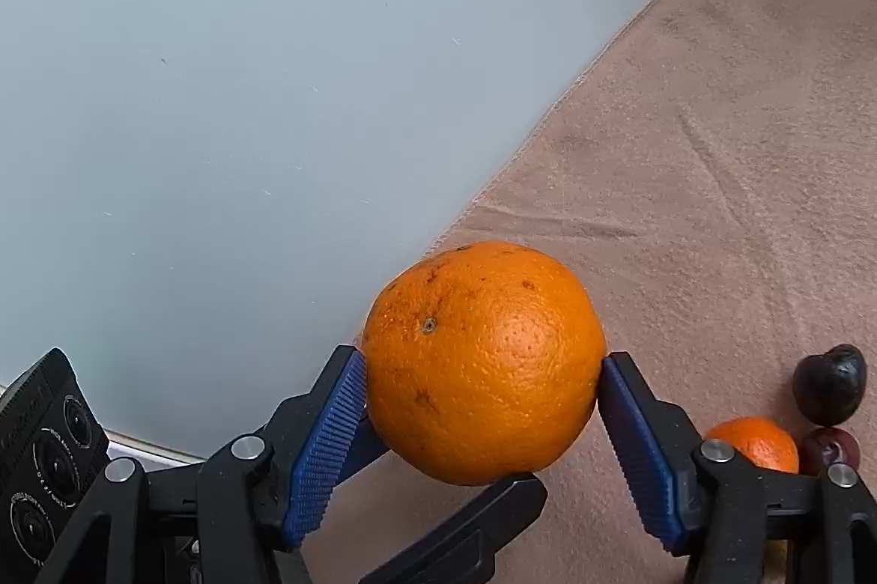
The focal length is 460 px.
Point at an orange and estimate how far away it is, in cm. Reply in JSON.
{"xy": [484, 347], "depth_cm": 10.6}
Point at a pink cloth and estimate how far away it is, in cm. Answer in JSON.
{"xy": [792, 165], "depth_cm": 16.0}
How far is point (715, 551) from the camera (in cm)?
5.1
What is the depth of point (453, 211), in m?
0.250
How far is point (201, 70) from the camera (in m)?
0.150
